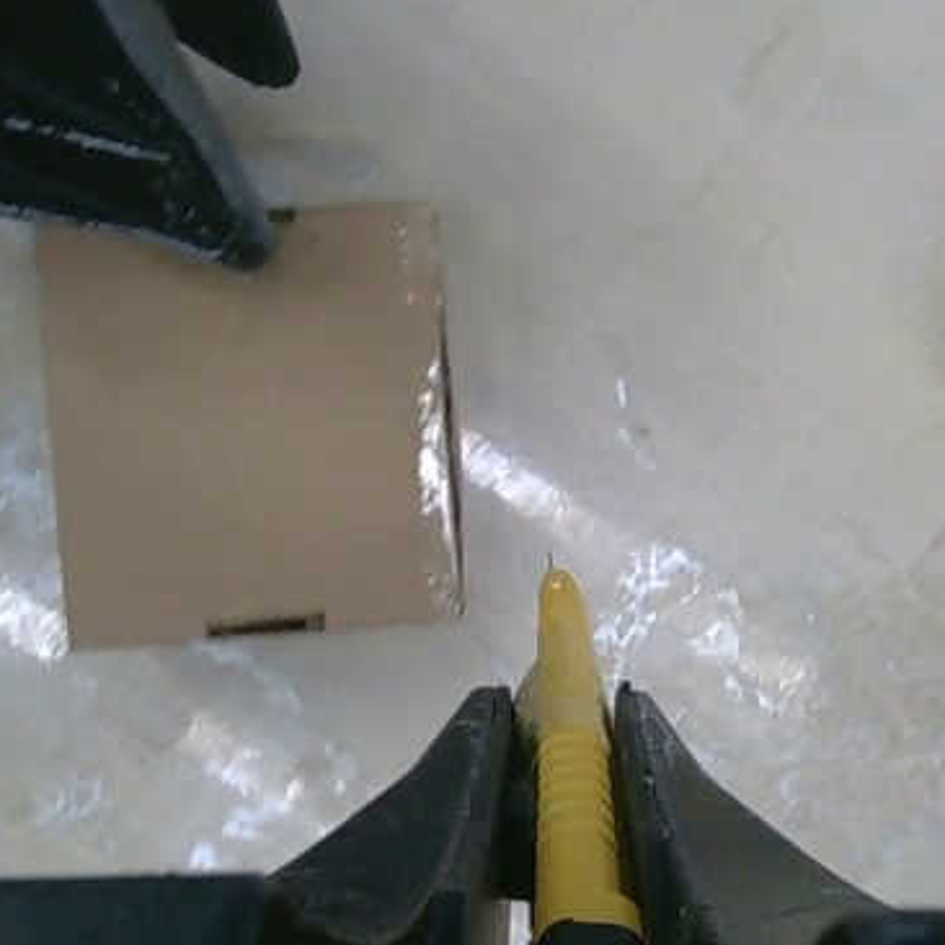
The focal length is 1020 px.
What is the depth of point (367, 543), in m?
0.266
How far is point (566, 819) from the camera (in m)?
0.104
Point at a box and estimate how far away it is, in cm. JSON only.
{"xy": [251, 429], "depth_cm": 26.1}
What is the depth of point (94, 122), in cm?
19.6
